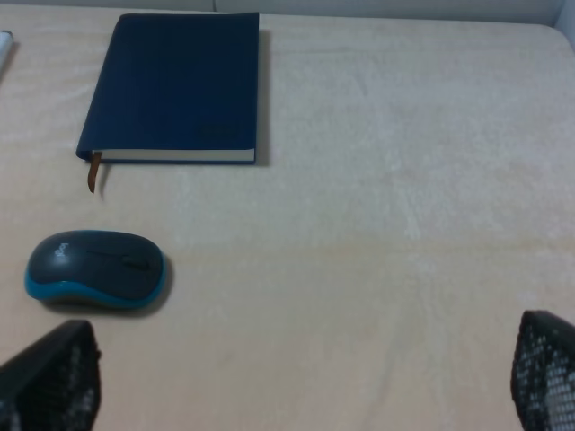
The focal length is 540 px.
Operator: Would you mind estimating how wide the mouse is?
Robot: 2.1 in
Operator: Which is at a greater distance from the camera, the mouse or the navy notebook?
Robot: The navy notebook
